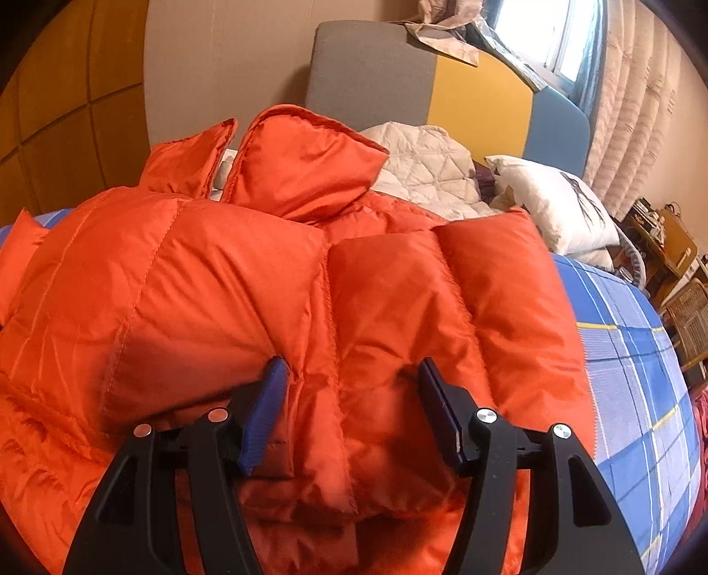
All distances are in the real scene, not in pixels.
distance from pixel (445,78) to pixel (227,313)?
~92.4 centimeters
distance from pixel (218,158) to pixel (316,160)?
~7.3 centimeters
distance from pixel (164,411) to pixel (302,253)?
~9.5 centimeters
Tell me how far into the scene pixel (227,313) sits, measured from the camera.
~10.0 centimeters
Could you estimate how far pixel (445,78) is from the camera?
~61.4 centimeters
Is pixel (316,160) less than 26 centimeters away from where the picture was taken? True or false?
true
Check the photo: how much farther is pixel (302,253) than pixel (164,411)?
~4.3 centimeters
